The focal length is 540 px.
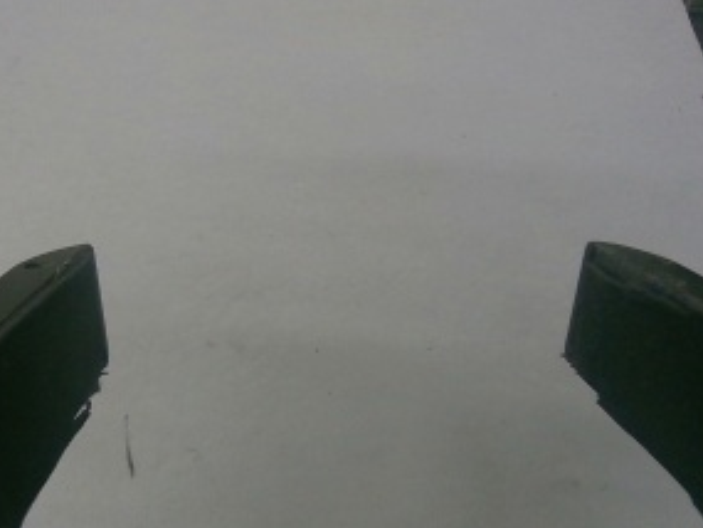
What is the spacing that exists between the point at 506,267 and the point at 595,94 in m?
0.074

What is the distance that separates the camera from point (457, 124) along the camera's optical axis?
0.173 metres

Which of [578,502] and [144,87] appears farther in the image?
[144,87]

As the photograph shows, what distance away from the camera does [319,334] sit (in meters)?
0.136

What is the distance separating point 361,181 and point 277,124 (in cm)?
3.6

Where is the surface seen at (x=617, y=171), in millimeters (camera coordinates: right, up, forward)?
(76, 27, 164)

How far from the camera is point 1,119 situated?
0.176 m

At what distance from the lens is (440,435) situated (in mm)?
124

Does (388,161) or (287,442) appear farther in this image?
(388,161)

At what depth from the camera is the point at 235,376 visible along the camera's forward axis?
130 millimetres

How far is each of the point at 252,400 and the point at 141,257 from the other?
5.4cm

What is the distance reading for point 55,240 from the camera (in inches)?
5.91

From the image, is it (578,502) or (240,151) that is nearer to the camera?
(578,502)

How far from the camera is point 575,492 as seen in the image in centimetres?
11.8

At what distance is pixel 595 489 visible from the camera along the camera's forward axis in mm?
118

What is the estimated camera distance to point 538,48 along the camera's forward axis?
19.2 centimetres

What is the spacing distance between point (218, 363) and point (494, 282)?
0.074 m

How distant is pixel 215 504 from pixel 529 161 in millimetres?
128

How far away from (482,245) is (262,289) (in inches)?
2.39

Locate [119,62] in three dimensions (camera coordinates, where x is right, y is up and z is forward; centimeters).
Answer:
(-8.5, 7.4, 19.0)

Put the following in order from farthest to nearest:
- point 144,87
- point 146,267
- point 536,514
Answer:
point 144,87, point 146,267, point 536,514

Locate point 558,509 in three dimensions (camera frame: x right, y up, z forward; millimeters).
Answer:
(43, -52, 116)

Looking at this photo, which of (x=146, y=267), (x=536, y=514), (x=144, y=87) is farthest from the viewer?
(x=144, y=87)
